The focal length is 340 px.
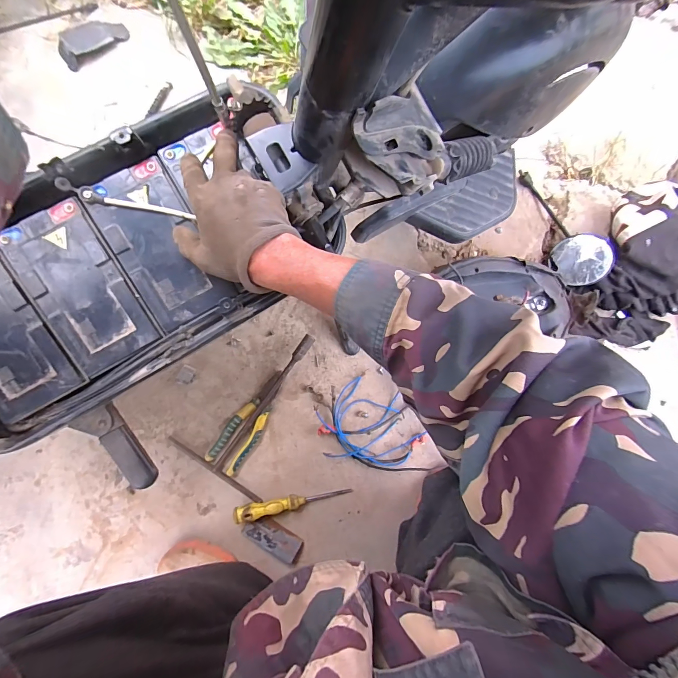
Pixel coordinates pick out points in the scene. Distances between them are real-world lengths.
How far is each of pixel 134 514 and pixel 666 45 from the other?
5.374 ft

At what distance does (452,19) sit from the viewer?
0.26m

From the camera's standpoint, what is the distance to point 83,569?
57.9 cm

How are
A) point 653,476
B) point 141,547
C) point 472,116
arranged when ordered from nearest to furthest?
1. point 653,476
2. point 472,116
3. point 141,547

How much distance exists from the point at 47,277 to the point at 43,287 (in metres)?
0.01

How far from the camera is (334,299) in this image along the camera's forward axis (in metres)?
0.31

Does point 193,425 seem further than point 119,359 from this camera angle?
Yes

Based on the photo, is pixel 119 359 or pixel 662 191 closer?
pixel 119 359

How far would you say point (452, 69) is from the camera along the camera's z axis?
0.35 meters

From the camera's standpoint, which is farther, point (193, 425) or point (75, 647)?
point (193, 425)

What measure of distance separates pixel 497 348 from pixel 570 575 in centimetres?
13.1

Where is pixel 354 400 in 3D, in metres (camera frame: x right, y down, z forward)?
(0.030, 0.116, 0.647)

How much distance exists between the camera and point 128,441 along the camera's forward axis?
0.47 m

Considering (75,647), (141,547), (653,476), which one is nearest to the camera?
(653,476)

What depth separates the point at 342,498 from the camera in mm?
619

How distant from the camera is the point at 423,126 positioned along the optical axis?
1.069 feet

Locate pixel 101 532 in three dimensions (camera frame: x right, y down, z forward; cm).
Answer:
(-40.1, 32.7, 58.3)

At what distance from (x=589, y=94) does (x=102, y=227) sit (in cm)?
113.9

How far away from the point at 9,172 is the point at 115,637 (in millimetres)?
343

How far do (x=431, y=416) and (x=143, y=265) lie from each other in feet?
1.18

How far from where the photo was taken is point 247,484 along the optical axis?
606mm

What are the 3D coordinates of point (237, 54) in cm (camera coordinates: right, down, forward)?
(-19.5, -55.1, 66.7)

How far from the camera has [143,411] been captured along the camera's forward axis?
0.61 meters
